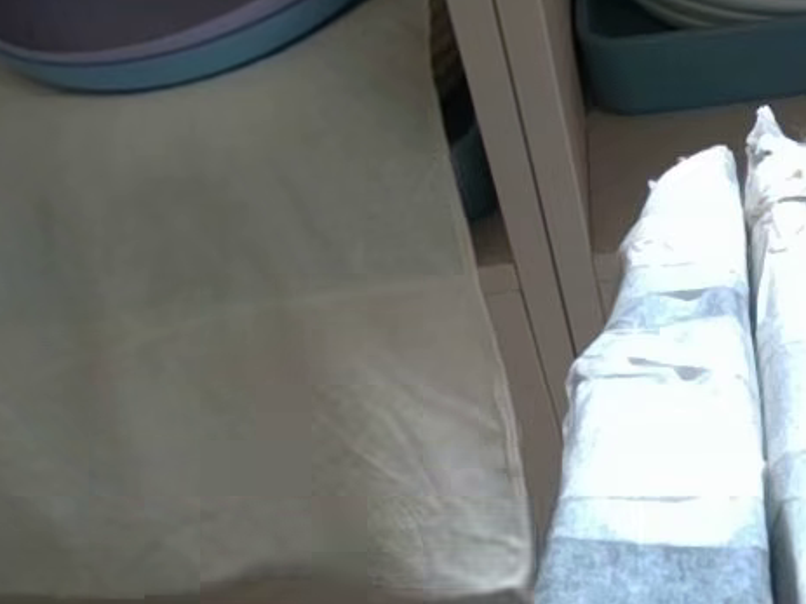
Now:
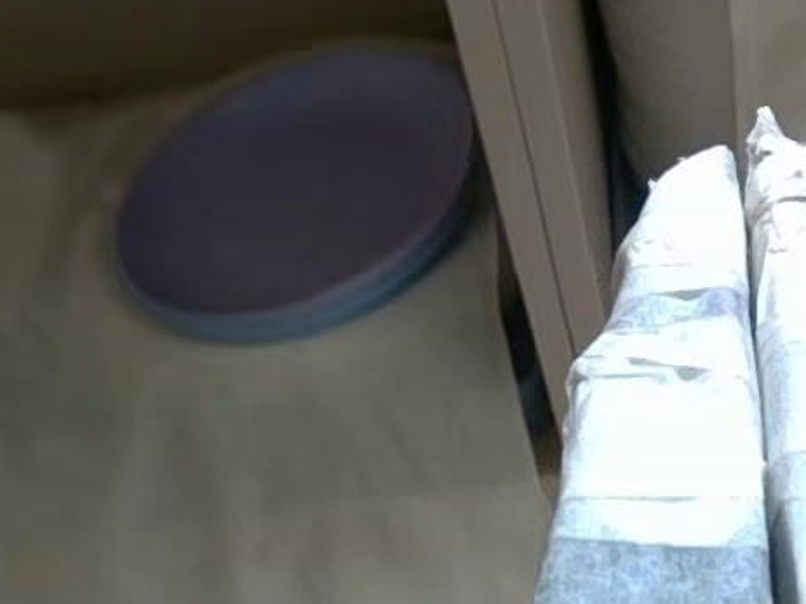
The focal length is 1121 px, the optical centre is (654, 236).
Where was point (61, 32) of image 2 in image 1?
out of view
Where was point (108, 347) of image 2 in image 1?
out of view
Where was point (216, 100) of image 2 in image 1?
out of view
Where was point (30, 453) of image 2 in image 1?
out of view
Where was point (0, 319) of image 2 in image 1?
out of view
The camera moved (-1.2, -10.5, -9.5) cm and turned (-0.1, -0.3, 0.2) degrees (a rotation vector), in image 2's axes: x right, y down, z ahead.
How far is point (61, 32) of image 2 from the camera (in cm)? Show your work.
Same point in image 1: out of view, so can't triangulate
Estimated depth ≈ 72.5 cm
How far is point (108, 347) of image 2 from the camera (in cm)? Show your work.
Same point in image 1: out of view, so can't triangulate
Estimated depth ≈ 54.4 cm
